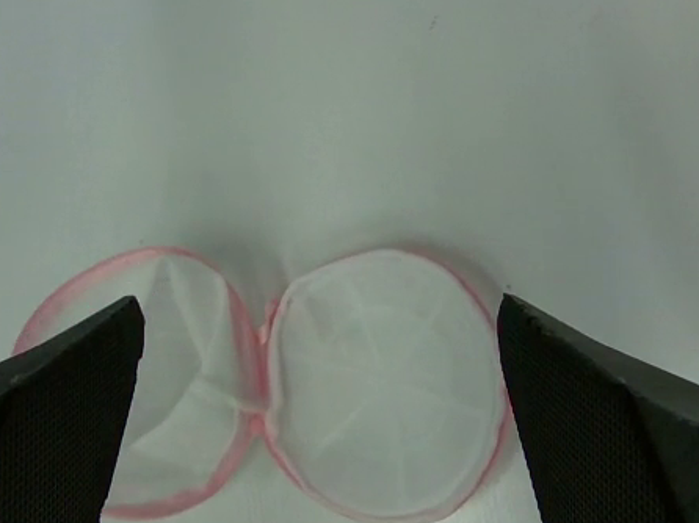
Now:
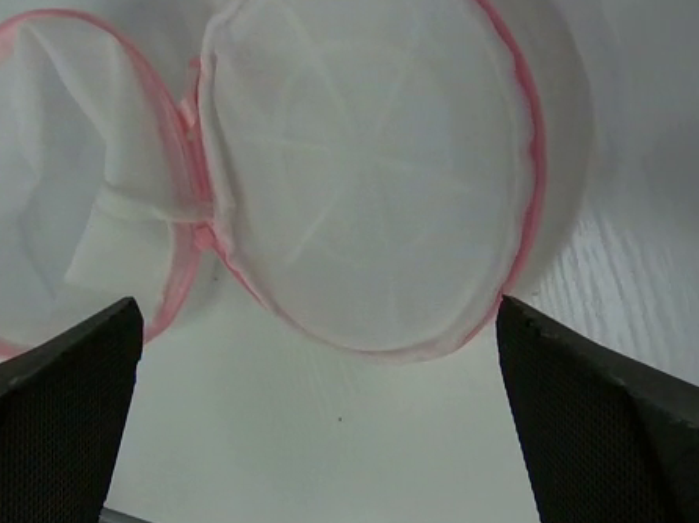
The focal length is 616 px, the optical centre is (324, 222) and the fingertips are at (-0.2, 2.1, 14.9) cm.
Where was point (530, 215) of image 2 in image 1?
[502, 427]
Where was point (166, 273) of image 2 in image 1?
[225, 449]
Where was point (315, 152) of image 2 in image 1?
[352, 374]
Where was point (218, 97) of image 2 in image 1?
[286, 328]
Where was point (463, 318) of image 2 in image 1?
[457, 492]
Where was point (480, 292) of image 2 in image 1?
[470, 474]
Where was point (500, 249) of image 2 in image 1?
[485, 446]
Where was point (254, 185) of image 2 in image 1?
[301, 391]
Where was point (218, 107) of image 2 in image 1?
[285, 334]
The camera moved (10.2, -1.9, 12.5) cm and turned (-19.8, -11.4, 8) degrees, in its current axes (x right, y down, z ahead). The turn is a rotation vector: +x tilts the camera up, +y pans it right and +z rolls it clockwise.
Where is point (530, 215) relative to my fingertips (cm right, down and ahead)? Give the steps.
Same point in image 1: (502, 427)
Lens distortion: small
Corrected for the turn = (502, 427) rotated by (19.8, 11.4, -8) degrees = (647, 178)
Disparity in x = 647 - 530 = 117 px
Pixels from centre = 647 - 324 = 323 px
Depth = (focal length * move right - pixels from centre * move ahead) / disparity = (616 * 10.2 - 323 * 12.5) / 117 = (6283.2 - 4037.5) / 117 = 2245.7 / 117 = 19.2 cm
Right of the camera = (x - centre x) * depth / focal length = (530 - 324) * 19.2 / 616 = 6.4 cm
Down from the camera = (y - centre y) * depth / focal length = (215 - 222) * 19.2 / 616 = -0.2 cm
From the fingertips = (right, down, depth) - fingertips = (6.4, -0.2, 19.2) - (-0.2, 2.1, 14.9) = (6.6, -2.3, 4.3) cm
Between the fingers? no
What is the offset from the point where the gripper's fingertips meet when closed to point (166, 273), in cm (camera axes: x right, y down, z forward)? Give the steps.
Same point in image 1: (225, 449)
Lens distortion: small
Corrected for the turn = (225, 449) rotated by (19.8, 11.4, -8) degrees = (367, 228)
Disparity in x = 367 - 166 = 201 px
Pixels from centre = 367 - 324 = 43 px
Depth = (focal length * move right - pixels from centre * move ahead) / disparity = (616 * 10.2 - 43 * 12.5) / 201 = (6283.2 - 537.5) / 201 = 5745.7 / 201 = 28.6 cm
Right of the camera = (x - centre x) * depth / focal length = (166 - 324) * 28.6 / 616 = -7.3 cm
Down from the camera = (y - centre y) * depth / focal length = (273 - 222) * 28.6 / 616 = 2.4 cm
From the fingertips = (right, down, depth) - fingertips = (-7.3, 2.4, 28.6) - (-0.2, 2.1, 14.9) = (-7.1, 0.3, 13.7) cm
Between the fingers? no
